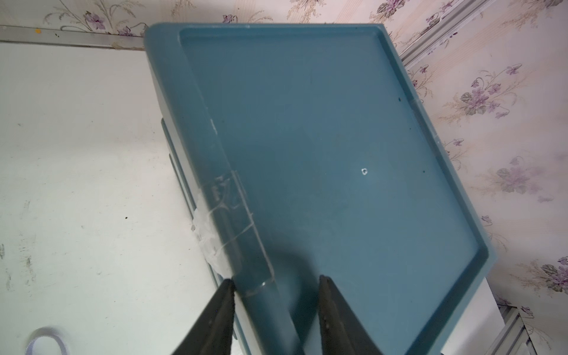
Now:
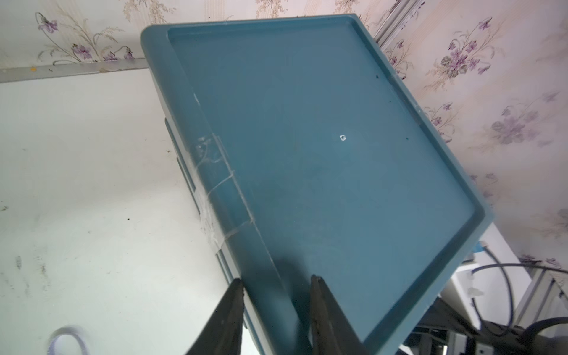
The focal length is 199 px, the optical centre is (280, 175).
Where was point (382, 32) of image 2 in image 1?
[408, 53]
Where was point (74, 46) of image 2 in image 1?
[86, 14]
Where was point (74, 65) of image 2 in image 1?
[83, 34]
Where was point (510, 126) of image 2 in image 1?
[515, 176]
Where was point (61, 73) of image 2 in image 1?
[69, 42]
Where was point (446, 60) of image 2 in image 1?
[467, 96]
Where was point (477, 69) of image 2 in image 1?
[496, 113]
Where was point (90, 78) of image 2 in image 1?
[101, 54]
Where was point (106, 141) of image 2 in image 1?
[111, 128]
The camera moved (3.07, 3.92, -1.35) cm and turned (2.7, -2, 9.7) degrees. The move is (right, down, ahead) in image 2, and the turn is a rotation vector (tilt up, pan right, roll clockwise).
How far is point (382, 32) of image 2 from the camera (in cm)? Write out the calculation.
Same point in image 1: (408, 53)
Lens distortion: small, but non-square pixels can throw off triangulation
Estimated depth: about 65.7 cm
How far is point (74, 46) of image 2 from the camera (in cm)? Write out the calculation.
Same point in image 1: (86, 14)
Lens distortion: small, but non-square pixels can throw off triangulation
Estimated depth: about 32.1 cm
